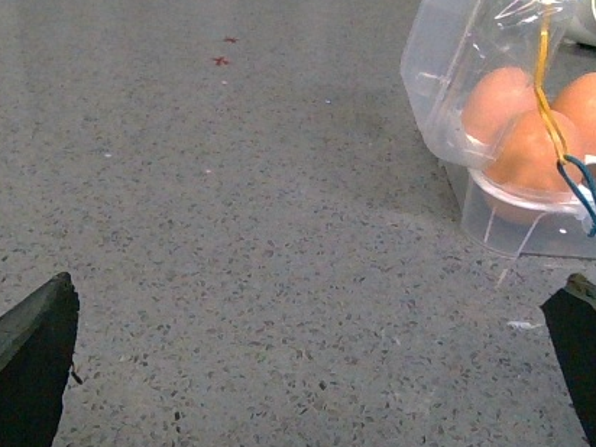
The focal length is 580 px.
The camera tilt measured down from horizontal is 37°.
